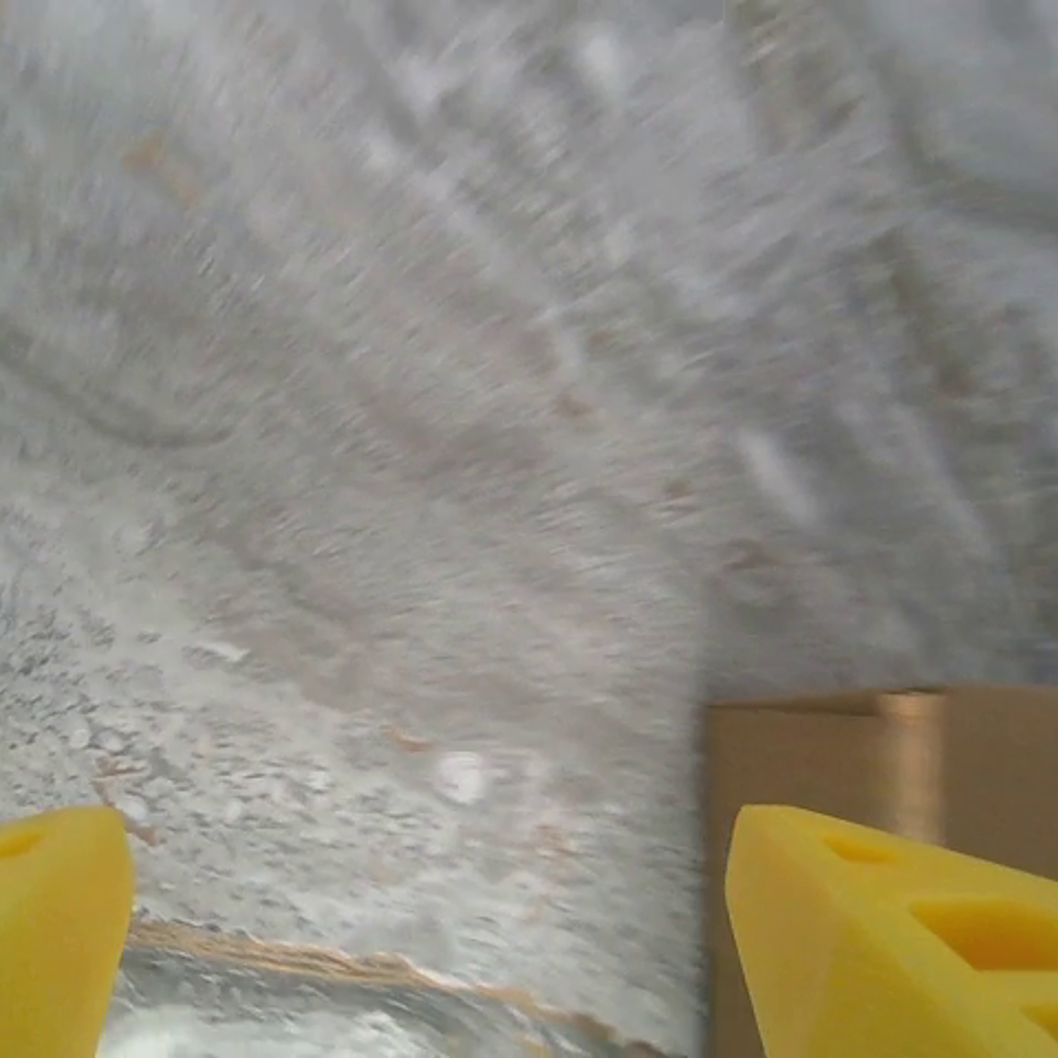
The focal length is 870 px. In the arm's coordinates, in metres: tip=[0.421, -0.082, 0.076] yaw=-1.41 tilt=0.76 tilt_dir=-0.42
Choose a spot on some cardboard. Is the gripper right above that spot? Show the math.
Cardboard: pixel (935, 816)
Spot straight below the gripper: (254, 789)
Offset right in the picture ≈ 0.109 m
Offset up in the picture ≈ -0.005 m
Picture right, in the arm's axes = (cos(yaw), sin(yaw)) = (cos(-1.41), sin(-1.41)) = (0.160, -0.987)
Picture up, in the arm's axes = (-sin(yaw), cos(yaw)) = (0.987, 0.160)
Move = offset right * picture right + offset up * picture up = 0.109 * (0.160, -0.987) + (-0.005) * (0.987, 0.160) = (0.013, -0.108) m
New position = tip + move = (0.421, -0.082) + (0.013, -0.108) = (0.434, -0.190) m
Length of the move = sqrt(0.013^2 + (-0.108)^2) = 0.109 m
Lined up (within 0.02 m)? 0.109 >= 0.02, so no
